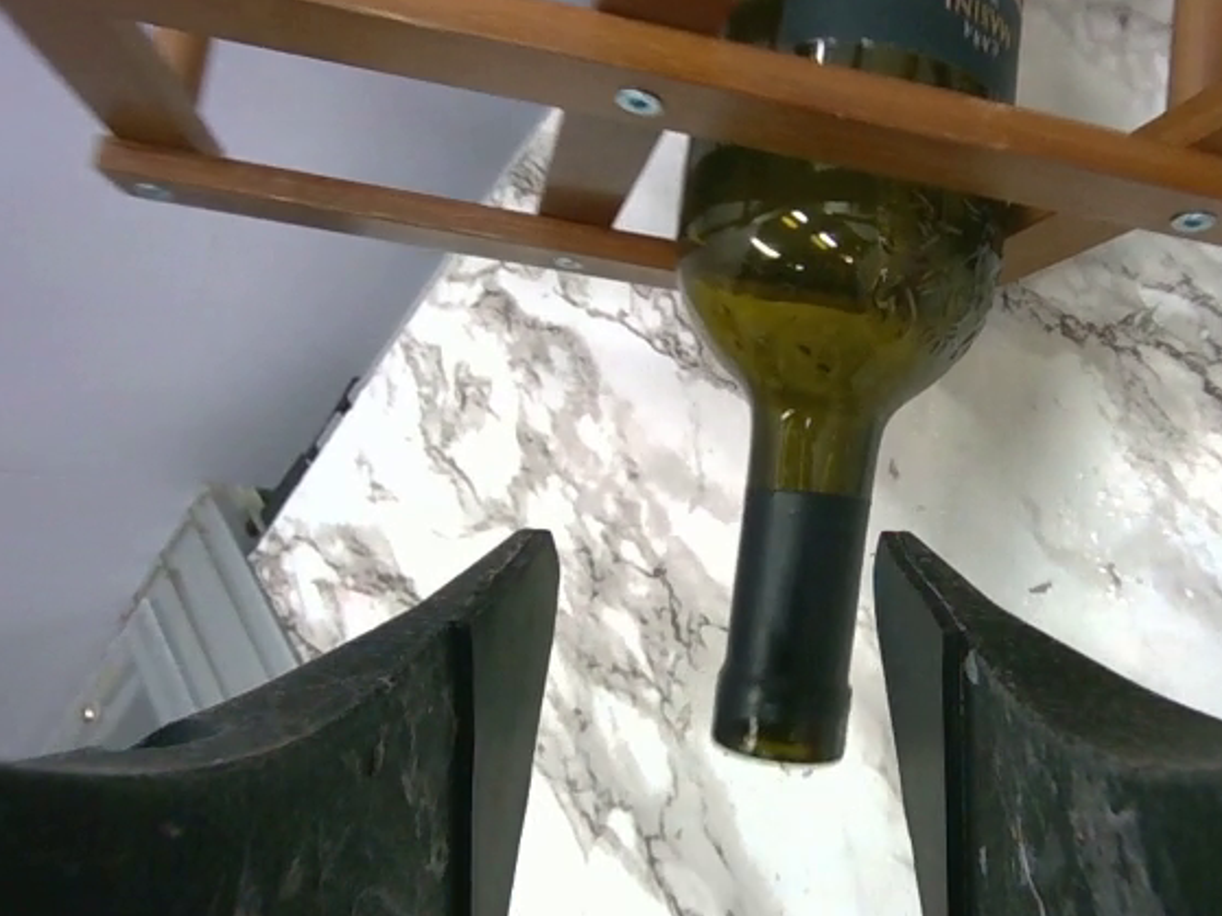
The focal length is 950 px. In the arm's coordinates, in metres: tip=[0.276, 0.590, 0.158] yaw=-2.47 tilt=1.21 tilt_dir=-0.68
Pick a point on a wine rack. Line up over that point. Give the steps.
Wine rack: at (366, 14)
Where the gripper would land: (986, 616)
Error right in the image ≈ -0.029 m
Error up in the image ≈ 0.076 m
Image right, in the arm's axes = (cos(yaw), sin(yaw)) = (cos(-2.47), sin(-2.47)) = (-0.783, -0.622)
Image up, in the arm's axes = (-sin(yaw), cos(yaw)) = (0.622, -0.783)
Move = error right × image right + error up × image up = -0.029 × (-0.783, -0.622) + 0.076 × (0.622, -0.783) = (0.070, -0.041) m
New position = tip + move = (0.276, 0.590) + (0.070, -0.041) = (0.346, 0.549) m
Distance to move = √(0.070² + (-0.041)²) = 0.081 m
Already lined up (within 0.02 m)? 0.081 ≥ 0.02, so no
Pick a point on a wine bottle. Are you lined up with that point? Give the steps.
Wine bottle: at (836, 320)
Where the gripper would land: (986, 616)
Error right in the image ≈ 0.004 m
Error up in the image ≈ 0.053 m
Image right, in the arm's axes = (cos(yaw), sin(yaw)) = (cos(-2.47), sin(-2.47)) = (-0.783, -0.622)
Image up, in the arm's axes = (-sin(yaw), cos(yaw)) = (0.622, -0.783)
Move = error right × image right + error up × image up = 0.004 × (-0.783, -0.622) + 0.053 × (0.622, -0.783) = (0.030, -0.044) m
New position = tip + move = (0.276, 0.590) + (0.030, -0.044) = (0.306, 0.546) m
Distance to move = √(0.030² + (-0.044)²) = 0.053 m
Lined up (within 0.02 m)? 0.053 ≥ 0.02, so no
